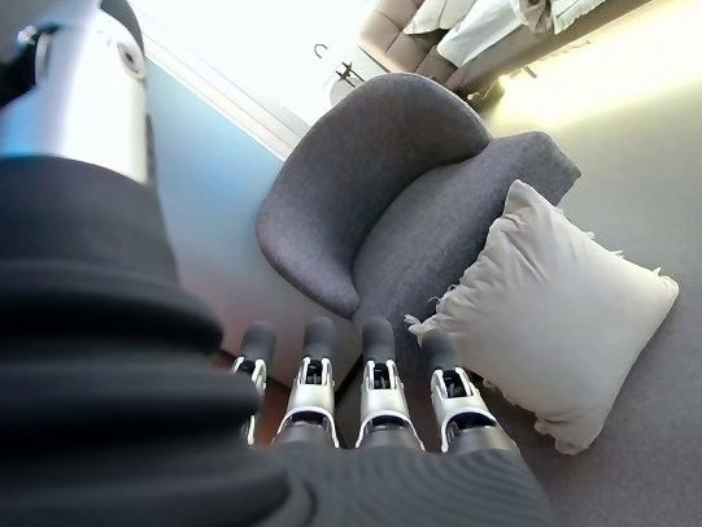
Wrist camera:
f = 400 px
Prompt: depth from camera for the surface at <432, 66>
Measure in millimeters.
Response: 2198 millimeters

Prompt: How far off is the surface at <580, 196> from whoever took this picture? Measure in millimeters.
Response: 1115 millimeters

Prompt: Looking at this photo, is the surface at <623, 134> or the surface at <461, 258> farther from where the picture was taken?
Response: the surface at <623, 134>

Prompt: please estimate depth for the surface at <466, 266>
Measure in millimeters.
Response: 812 millimeters

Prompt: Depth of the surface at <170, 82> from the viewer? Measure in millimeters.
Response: 1289 millimeters

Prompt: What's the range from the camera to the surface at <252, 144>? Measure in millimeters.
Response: 1384 millimeters

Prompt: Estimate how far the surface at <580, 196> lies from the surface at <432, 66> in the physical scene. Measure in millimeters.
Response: 1406 millimeters

